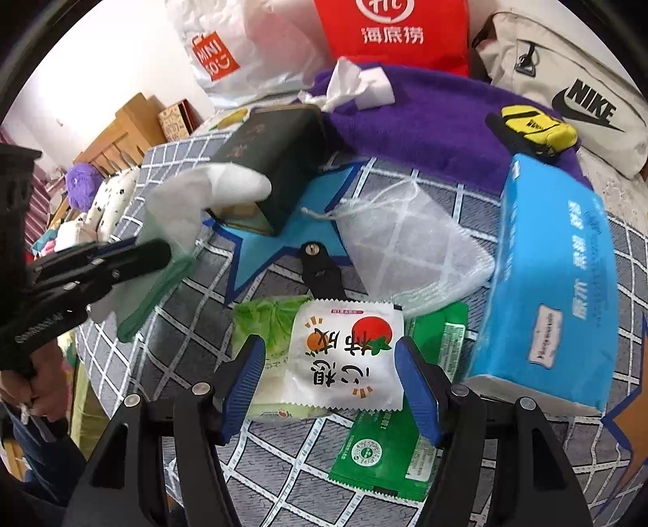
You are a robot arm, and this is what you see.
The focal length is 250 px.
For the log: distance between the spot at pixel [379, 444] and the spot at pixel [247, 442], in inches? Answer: Somewhere around 3.4 in.
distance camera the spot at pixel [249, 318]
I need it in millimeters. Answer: 151 mm or so.
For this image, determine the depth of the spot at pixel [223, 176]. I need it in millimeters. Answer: Looks like 138 mm.
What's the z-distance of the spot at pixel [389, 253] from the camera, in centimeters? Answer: That's 17.3 cm.
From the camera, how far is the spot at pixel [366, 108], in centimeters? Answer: Close to 26.2 cm.
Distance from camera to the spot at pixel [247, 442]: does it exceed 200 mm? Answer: No.
